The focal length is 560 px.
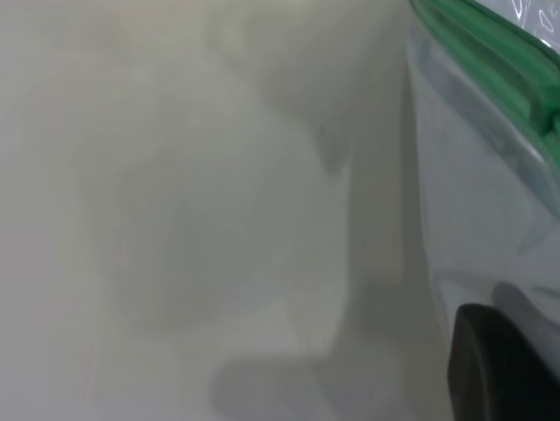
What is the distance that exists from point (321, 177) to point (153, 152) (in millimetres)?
96

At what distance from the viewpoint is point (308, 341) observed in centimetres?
28.2

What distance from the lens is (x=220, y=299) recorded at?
0.955ft

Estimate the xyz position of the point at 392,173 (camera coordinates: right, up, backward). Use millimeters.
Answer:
(62, 20, -309)

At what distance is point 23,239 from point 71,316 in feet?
0.166

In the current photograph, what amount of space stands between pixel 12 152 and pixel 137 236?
87 millimetres

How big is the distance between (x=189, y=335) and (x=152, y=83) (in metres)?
0.148

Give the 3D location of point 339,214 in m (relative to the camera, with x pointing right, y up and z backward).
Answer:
(0.033, -0.002, -0.304)

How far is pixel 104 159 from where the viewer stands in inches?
12.51

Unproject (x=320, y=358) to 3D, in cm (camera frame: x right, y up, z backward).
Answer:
(2.0, -7.4, -27.9)

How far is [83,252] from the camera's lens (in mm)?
300

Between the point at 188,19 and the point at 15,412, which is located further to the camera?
the point at 188,19

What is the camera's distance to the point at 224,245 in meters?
0.301

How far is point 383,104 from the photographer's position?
1.054 feet

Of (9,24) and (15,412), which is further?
(9,24)

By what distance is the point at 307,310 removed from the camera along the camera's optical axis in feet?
0.944

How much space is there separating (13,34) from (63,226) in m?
0.128

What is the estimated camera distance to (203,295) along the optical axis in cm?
29.2

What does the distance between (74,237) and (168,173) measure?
61 mm

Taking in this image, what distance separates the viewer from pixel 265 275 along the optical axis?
294 mm
